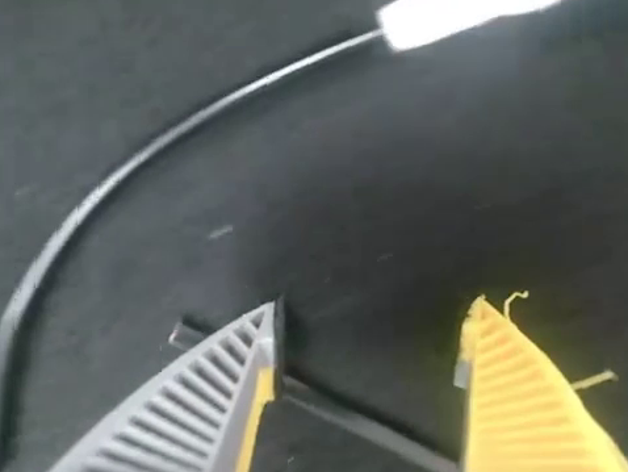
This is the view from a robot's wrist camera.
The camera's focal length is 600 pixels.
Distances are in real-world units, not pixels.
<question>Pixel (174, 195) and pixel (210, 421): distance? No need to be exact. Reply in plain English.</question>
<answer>Somewhere around 42 mm.</answer>
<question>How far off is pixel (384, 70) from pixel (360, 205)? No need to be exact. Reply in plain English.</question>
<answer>My estimate is 25 mm.</answer>
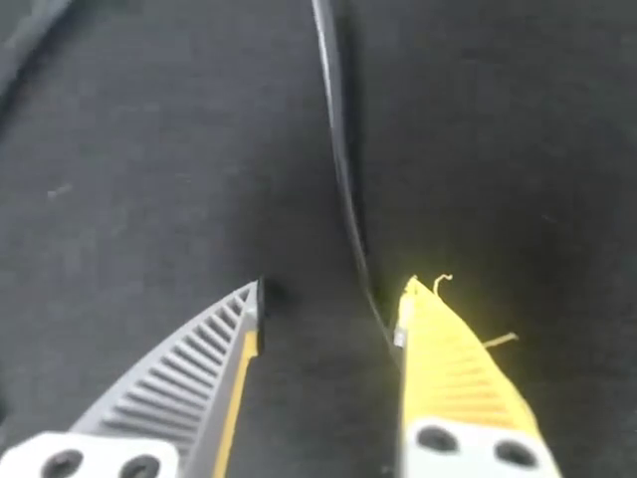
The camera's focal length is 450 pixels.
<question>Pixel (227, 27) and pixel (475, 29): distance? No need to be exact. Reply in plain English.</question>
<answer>Somewhere around 62 mm.</answer>
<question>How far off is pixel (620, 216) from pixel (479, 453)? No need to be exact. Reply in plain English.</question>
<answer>My estimate is 95 mm.</answer>
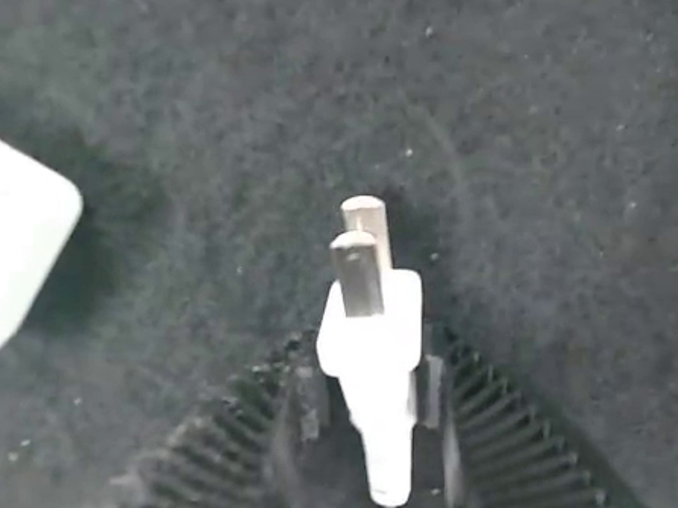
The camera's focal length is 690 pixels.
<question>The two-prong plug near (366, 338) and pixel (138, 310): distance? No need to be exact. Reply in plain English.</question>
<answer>Somewhere around 38 mm.</answer>
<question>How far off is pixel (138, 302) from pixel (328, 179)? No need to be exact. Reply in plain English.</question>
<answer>My estimate is 36 mm.</answer>
